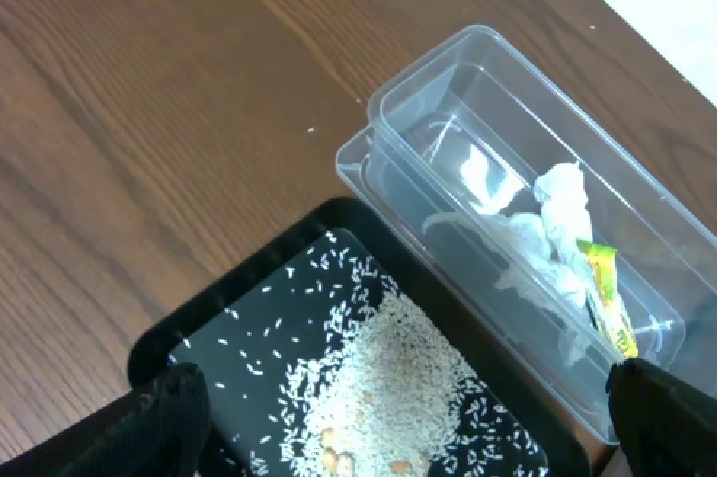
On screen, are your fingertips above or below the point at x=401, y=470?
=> above
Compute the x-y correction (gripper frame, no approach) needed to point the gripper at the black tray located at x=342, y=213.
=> left: 2 inches, down: 4 inches
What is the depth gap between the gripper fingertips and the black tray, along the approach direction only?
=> about 11 inches
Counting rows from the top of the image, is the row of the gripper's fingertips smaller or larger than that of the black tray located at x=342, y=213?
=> larger
